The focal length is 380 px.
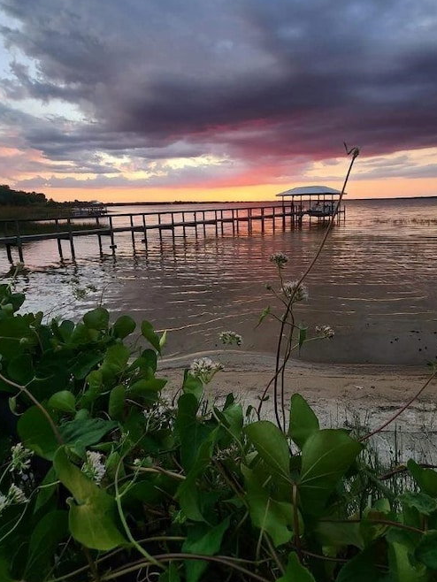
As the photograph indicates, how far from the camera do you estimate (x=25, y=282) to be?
516 inches

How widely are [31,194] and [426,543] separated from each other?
249 feet

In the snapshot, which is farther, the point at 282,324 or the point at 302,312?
the point at 302,312

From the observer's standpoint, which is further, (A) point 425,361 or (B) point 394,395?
(A) point 425,361

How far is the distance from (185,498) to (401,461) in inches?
108

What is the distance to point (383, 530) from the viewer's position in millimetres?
497

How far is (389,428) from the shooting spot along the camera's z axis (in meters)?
3.36

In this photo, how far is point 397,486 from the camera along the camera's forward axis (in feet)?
5.58

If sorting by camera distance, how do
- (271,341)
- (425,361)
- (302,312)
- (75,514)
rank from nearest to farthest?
1. (75,514)
2. (425,361)
3. (271,341)
4. (302,312)

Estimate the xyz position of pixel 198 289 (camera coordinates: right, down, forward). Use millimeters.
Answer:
(-573, -55, 11346)

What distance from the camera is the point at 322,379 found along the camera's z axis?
16.6 feet

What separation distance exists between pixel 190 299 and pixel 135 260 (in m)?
9.35

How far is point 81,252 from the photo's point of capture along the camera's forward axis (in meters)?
24.4

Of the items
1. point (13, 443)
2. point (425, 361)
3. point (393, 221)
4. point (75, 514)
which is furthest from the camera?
point (393, 221)

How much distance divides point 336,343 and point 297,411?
21.6 feet

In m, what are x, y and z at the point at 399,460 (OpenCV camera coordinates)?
(1.26, 1.18, 2.62)

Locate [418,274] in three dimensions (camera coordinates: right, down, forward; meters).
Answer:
(6.86, -0.56, 12.39)

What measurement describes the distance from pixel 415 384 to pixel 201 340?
3.80 m

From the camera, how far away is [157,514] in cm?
66

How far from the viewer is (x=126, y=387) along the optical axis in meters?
0.91

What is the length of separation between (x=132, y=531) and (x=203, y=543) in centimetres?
17

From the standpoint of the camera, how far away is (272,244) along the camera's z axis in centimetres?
2337

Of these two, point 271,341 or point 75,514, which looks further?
point 271,341
